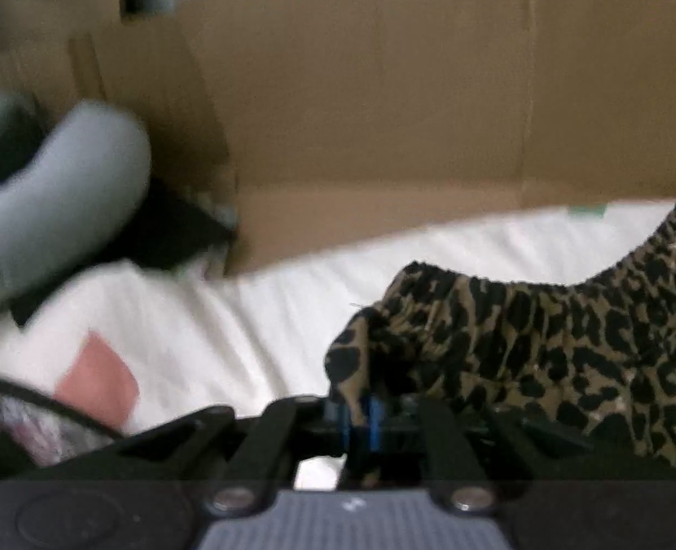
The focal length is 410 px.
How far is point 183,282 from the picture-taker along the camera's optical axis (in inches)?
11.18

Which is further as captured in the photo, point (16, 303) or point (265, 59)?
point (265, 59)

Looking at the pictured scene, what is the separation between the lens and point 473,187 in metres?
0.365

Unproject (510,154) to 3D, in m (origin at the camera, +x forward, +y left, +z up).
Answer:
(0.336, -0.156, 0.111)

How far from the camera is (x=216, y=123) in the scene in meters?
0.380

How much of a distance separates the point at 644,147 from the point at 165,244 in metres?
0.433

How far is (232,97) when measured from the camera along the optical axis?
35.4 centimetres

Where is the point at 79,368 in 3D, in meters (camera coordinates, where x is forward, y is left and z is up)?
(0.215, 0.163, -0.058)

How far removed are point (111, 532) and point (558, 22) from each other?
1.187ft

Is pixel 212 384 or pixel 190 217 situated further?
pixel 190 217

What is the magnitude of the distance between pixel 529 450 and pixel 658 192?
1.268 ft

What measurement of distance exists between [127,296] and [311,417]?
0.652ft

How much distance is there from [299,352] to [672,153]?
0.376 meters

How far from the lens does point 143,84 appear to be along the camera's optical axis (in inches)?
13.05

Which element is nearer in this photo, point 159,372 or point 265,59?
point 159,372

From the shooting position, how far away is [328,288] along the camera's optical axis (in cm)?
28.1

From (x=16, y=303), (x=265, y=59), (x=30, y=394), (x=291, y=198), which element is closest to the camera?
(x=30, y=394)

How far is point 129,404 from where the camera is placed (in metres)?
0.217

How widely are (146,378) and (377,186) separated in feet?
0.893

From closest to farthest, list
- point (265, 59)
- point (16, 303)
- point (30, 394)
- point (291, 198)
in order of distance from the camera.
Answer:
point (30, 394), point (16, 303), point (265, 59), point (291, 198)

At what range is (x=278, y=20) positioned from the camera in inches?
11.34

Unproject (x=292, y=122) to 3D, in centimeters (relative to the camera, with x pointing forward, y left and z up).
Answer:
(36.6, 4.4, 14.4)

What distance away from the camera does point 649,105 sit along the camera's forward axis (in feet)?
0.824
